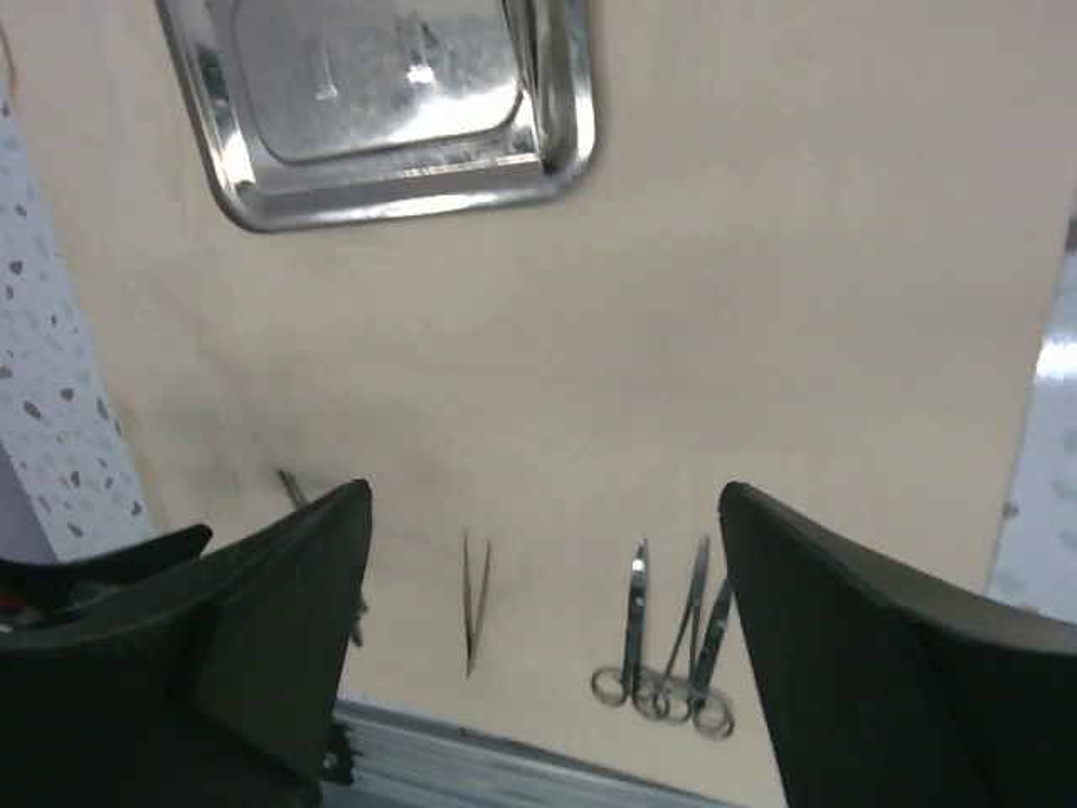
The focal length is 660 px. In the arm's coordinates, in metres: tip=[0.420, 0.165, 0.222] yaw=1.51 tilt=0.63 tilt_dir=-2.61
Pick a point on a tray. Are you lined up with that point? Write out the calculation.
Tray: pixel (396, 103)
Spot straight below the gripper: (705, 312)
Gap right in the picture ≈ -0.166 m
Gap up in the picture ≈ 0.098 m
Picture right, in the arm's axes = (cos(yaw), sin(yaw)) = (cos(1.51), sin(1.51)) = (0.061, 0.998)
Picture up, in the arm's axes = (-sin(yaw), cos(yaw)) = (-0.998, 0.061)
Move = gap right × picture right + gap up × picture up = -0.166 × (0.061, 0.998) + 0.098 × (-0.998, 0.061) = (-0.108, -0.160) m
Goal = tip + move = (0.420, 0.165) + (-0.108, -0.160) = (0.312, 0.005) m
Length of the move = √((-0.108)² + (-0.160)²) = 0.193 m
Lined up (within 0.02 m)? 0.193 ≥ 0.02, so no
